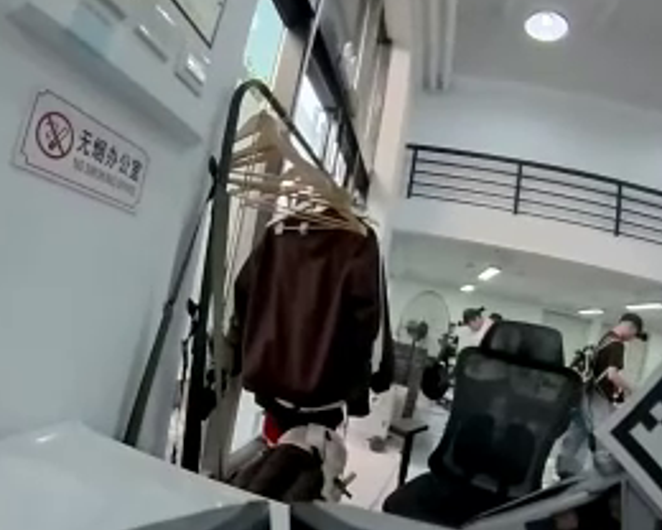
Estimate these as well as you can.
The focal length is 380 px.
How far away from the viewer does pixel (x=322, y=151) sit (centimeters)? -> 263.3 cm.
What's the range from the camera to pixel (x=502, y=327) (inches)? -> 64.0 in.
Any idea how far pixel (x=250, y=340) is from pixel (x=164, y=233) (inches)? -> 31.0 in.
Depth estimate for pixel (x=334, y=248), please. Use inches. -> 53.6 in.
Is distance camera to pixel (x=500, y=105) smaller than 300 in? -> Yep.
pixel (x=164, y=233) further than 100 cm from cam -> Nope.
